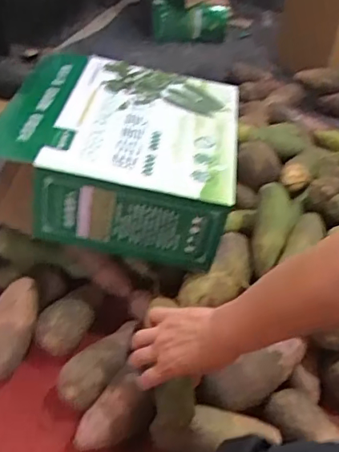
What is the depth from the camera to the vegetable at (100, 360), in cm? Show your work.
Edge pixels: (133, 320), (65, 404)
Real size across the line of sight ≈ 15.6 cm
Apparent size = sqrt((133 - 65)^2 + (404 - 320)^2) = 108 px
Focal length ≈ 520 px
Distance = focal length * real size / apparent size = 520 * 15.6 / 108 = 75.1 cm
